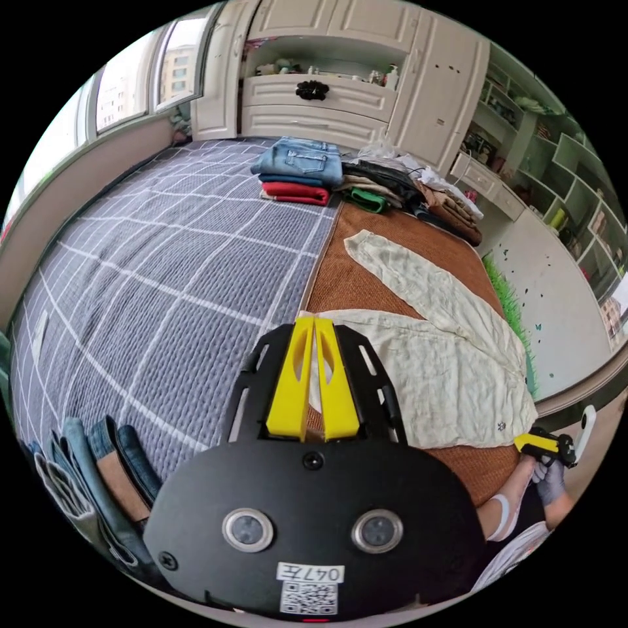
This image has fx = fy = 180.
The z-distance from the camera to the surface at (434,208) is 735 millimeters.
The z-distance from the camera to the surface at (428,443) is 285 millimeters.
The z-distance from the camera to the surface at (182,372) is 292 millimeters.
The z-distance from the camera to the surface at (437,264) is 636 millimeters.
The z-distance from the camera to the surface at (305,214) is 643 millimeters.
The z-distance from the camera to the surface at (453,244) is 764 millimeters.
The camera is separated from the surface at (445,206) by 708 millimeters.
